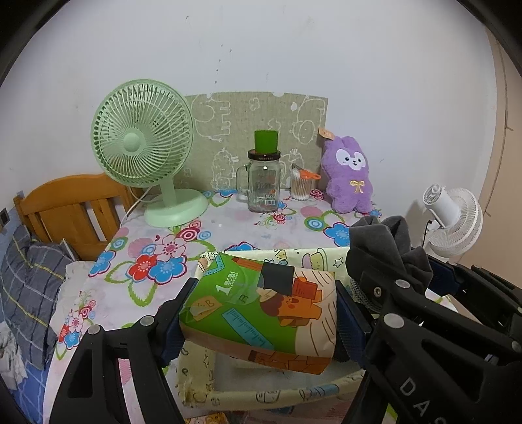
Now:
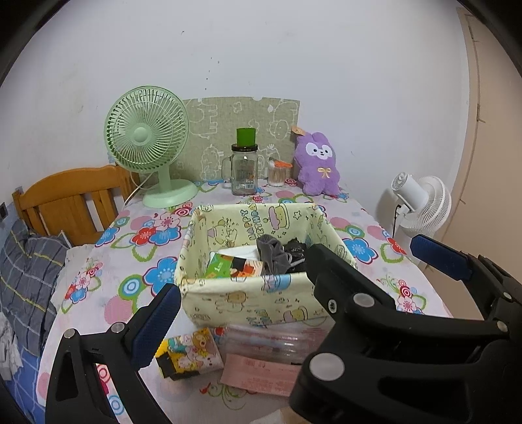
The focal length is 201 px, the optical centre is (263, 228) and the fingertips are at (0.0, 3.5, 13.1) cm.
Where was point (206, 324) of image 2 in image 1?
[218, 409]
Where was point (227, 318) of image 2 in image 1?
[246, 407]
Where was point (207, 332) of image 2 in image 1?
[222, 417]
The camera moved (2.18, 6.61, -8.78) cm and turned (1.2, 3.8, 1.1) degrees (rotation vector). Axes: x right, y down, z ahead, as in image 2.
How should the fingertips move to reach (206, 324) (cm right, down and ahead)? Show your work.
Same point in image 1: (218, 409)
Lens distortion: too large to triangulate
Depth by eye ≈ 22.0 cm
Right of the camera ≈ -7.0 cm
Down from the camera ≈ 11.9 cm
Offset = (right, down, depth) - fingertips = (-7.0, 11.9, 22.0) - (0.0, 3.5, 13.1) = (-7.0, 8.4, 8.9) cm
Between the fingers? no
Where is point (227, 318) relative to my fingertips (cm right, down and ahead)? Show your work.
Same point in image 1: (246, 407)
Lens distortion: too large to triangulate
Depth by eye ≈ 21.6 cm
Right of the camera ≈ -4.1 cm
Down from the camera ≈ 10.6 cm
Offset = (right, down, depth) - fingertips = (-4.1, 10.6, 21.6) - (0.0, 3.5, 13.1) = (-4.1, 7.1, 8.5) cm
Between the fingers? no
